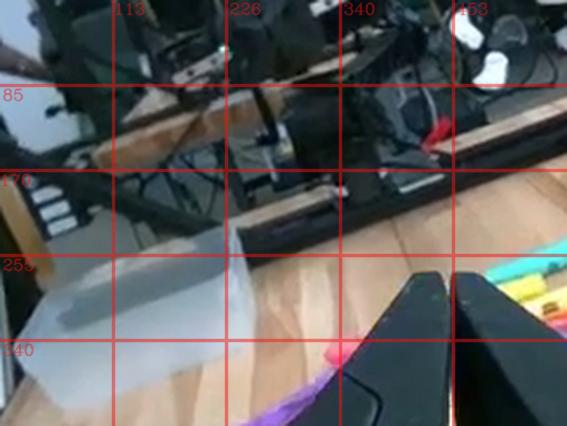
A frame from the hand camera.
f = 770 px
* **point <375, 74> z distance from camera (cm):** 75.9
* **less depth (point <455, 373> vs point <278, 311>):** point <455, 373>
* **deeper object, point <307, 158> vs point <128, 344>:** point <307, 158>
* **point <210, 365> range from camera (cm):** 62.7
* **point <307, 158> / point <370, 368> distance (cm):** 70.1
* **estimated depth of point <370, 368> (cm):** 7.6
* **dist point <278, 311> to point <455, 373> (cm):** 58.7
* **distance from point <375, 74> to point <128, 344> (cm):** 34.6
